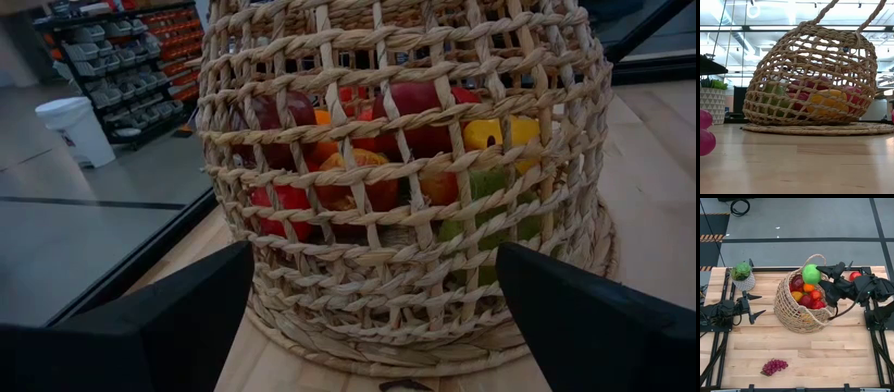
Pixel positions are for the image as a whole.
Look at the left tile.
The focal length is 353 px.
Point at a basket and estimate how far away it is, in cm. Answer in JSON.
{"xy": [403, 294], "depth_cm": 20.1}
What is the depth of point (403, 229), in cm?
19.2
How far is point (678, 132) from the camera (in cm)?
42.7
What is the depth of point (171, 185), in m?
3.05
